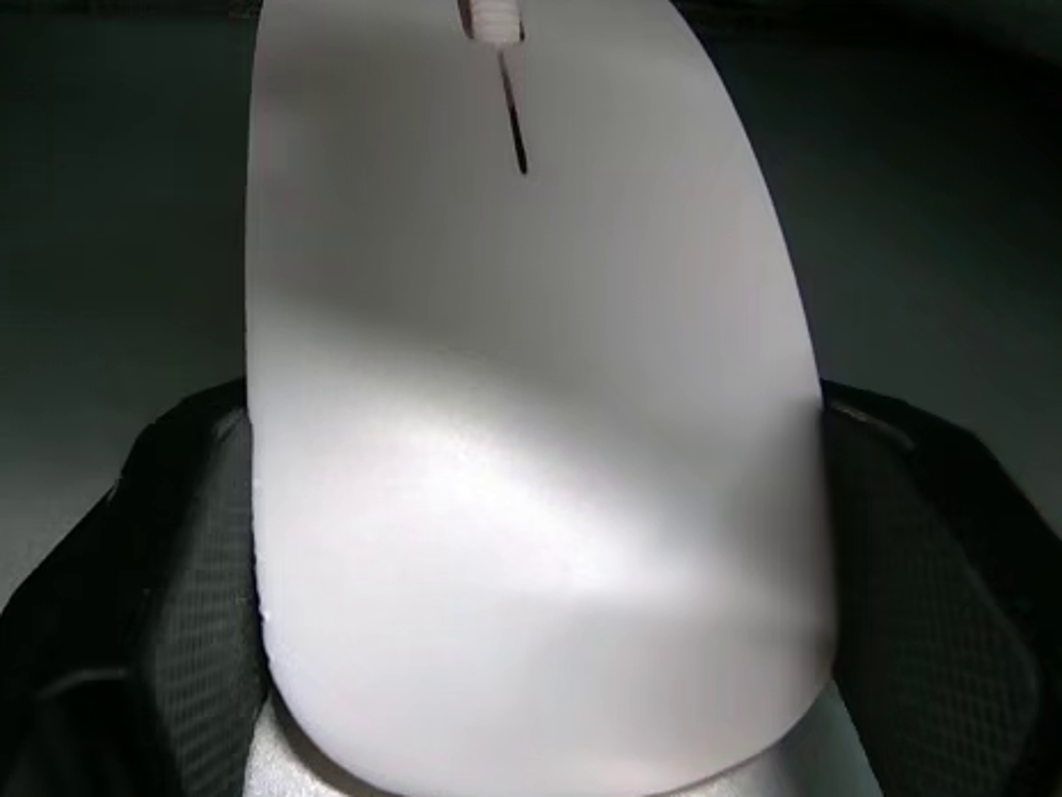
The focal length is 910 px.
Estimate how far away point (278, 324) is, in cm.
8.7
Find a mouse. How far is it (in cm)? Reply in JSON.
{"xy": [536, 475], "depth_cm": 8.4}
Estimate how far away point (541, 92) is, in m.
0.110
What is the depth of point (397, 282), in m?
0.091
